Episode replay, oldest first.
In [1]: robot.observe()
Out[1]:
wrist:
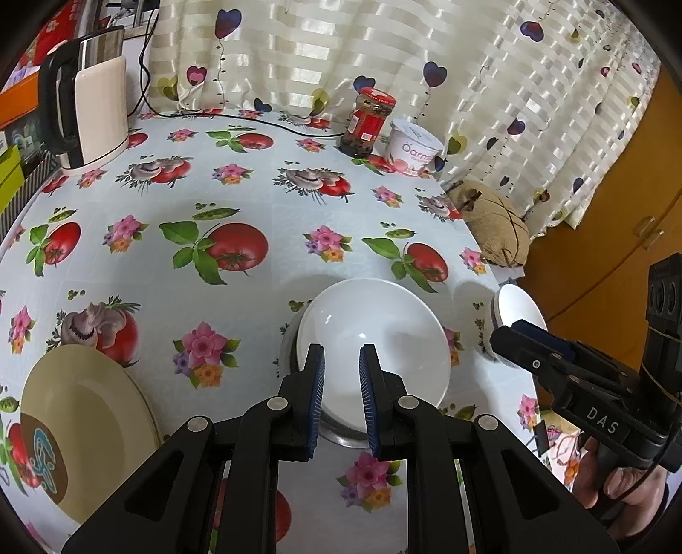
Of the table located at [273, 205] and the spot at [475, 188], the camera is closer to the table located at [273, 205].
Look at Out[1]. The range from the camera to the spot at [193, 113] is 40 centimetres.
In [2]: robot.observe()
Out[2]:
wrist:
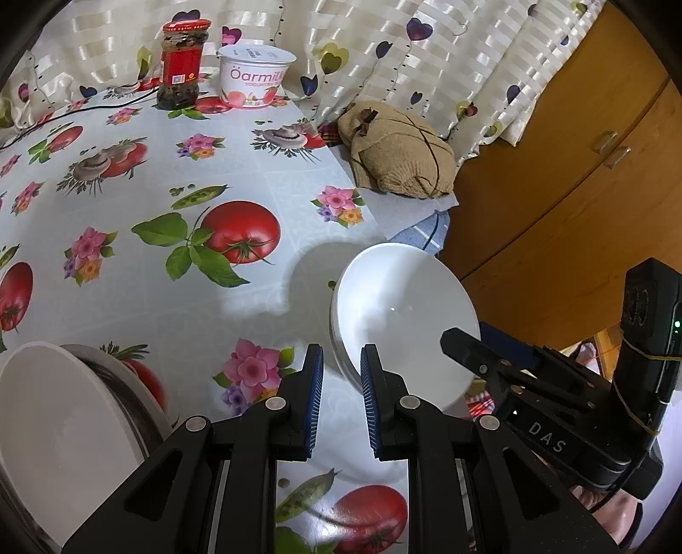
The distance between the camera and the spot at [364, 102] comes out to 49 centimetres.
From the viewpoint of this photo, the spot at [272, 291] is 19 centimetres away.
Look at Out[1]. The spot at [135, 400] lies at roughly 14 centimetres from the camera.
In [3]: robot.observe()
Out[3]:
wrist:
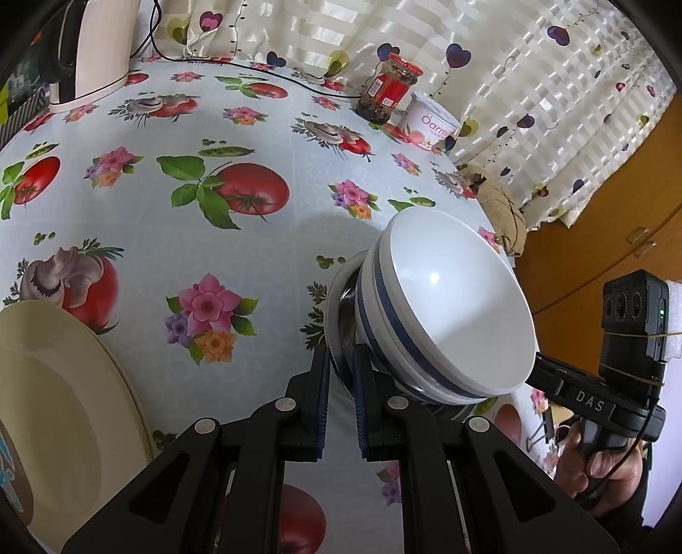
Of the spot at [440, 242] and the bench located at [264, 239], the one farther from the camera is the bench located at [264, 239].
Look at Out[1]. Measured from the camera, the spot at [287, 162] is 38 centimetres away.
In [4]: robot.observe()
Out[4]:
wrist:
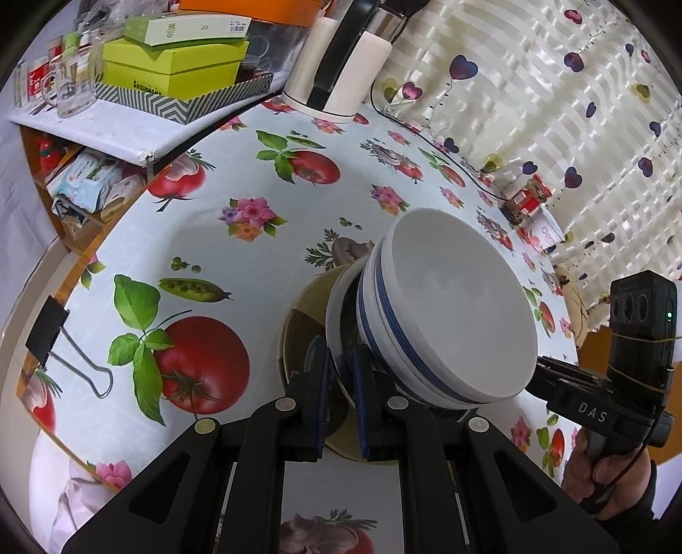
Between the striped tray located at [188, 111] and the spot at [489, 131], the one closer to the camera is the striped tray located at [188, 111].
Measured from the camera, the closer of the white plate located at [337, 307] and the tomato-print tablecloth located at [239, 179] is the white plate.
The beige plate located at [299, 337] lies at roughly 15 centimetres from the camera.
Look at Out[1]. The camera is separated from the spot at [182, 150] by 32 centimetres.
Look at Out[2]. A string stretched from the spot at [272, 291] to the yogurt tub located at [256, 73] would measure 30 centimetres.
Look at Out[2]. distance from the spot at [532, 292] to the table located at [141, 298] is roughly 92 centimetres
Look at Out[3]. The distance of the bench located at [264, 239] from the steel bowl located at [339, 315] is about 9 centimetres.
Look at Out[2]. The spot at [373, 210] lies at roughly 52 centimetres from the camera.
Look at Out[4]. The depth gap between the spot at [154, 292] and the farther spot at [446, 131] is 37 centimetres.
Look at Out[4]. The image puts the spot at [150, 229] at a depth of 18 centimetres.
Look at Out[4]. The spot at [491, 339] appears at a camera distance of 12 centimetres.
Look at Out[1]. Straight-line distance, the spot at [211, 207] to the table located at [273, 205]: 8 centimetres.
